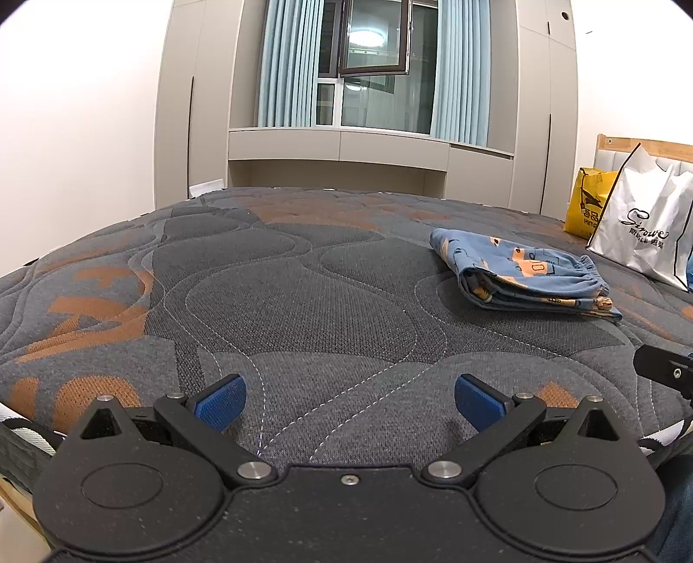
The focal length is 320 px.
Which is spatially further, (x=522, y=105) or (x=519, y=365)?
(x=522, y=105)

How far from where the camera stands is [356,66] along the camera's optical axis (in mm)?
2200

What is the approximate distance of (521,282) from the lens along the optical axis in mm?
318

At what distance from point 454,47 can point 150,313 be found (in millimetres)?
2782

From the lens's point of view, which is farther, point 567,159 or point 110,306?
point 567,159

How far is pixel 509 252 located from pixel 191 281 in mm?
411

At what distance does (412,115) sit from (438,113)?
408 millimetres

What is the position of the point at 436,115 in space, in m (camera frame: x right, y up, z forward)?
(0.648, 1.408, 2.149)

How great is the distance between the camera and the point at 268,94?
204.3 centimetres

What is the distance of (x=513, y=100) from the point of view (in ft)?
5.75

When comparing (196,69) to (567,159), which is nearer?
(196,69)

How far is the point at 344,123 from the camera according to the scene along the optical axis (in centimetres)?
243.0

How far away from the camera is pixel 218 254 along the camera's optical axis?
0.44m

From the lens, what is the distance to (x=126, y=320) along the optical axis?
23.2 centimetres

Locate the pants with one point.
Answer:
(521, 277)

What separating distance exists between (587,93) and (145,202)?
319.0cm

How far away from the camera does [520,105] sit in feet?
5.59

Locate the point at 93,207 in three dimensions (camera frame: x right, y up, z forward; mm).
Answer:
(-1375, 485, 1262)
